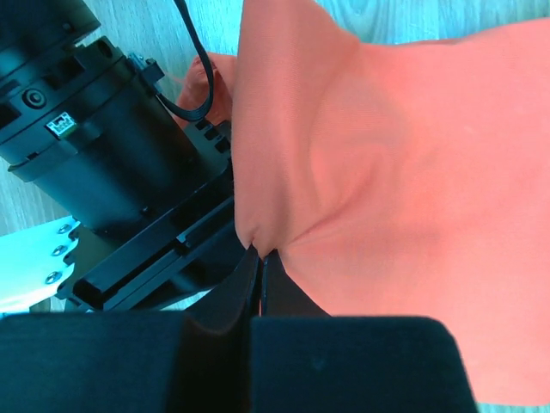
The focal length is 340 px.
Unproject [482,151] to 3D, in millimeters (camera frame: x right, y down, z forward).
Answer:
(122, -35, 199)

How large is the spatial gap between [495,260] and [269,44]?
0.187m

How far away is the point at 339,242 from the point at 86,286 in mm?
128

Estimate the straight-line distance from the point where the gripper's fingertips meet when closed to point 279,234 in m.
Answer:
0.009

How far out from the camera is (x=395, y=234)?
0.664 feet

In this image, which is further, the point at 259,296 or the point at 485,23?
the point at 485,23

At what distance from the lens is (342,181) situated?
0.183 m

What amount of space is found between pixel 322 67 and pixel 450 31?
0.287ft

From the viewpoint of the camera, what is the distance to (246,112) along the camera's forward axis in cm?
13.7

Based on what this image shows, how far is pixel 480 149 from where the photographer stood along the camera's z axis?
0.652 feet

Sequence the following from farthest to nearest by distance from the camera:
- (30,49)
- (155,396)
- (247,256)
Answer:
(247,256) > (30,49) > (155,396)

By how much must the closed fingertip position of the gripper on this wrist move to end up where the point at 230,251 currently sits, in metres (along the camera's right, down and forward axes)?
(-0.016, 0.002, 0.004)

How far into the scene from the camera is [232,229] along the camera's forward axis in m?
0.140

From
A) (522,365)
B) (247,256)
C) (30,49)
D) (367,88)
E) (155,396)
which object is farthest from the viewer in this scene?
(522,365)

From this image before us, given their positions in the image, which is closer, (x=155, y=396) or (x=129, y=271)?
(x=155, y=396)

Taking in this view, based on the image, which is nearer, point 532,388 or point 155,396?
point 155,396

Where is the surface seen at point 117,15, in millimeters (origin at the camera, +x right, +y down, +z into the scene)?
(-96, -118, 199)

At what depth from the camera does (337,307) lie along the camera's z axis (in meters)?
0.202

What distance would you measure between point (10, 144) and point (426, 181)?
0.646 ft

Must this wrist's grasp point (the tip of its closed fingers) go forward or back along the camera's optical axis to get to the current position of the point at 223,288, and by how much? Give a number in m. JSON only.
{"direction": "back", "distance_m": 0.055}

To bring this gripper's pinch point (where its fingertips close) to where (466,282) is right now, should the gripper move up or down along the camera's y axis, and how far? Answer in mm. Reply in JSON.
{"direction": "down", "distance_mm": 29}

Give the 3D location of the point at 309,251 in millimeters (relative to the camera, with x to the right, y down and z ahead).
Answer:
(18, 22, 188)

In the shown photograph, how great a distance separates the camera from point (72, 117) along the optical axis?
0.338ft

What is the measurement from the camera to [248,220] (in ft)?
0.453

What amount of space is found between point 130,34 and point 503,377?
324 millimetres

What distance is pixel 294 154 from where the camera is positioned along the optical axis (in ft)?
0.471
